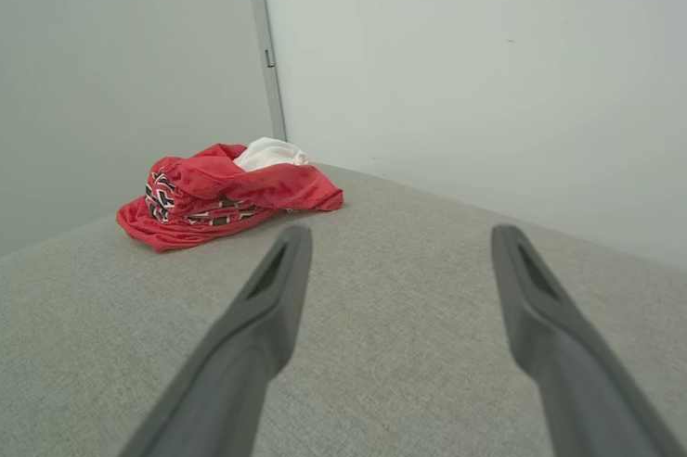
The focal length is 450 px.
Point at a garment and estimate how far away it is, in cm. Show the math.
Position in the image: (209, 199)
Edge pixels: (116, 218), (315, 166)
Span in the image = √((315 - 116)² + (218 - 166)²) = 206 px
Physical span ≈ 20.3 cm
Distance from the camera = focal length × physical span / span in the image = 450 × 20.3 / 206 = 44.3 cm
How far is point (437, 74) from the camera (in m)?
0.704
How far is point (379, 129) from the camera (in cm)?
82.7
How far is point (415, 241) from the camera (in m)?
0.426
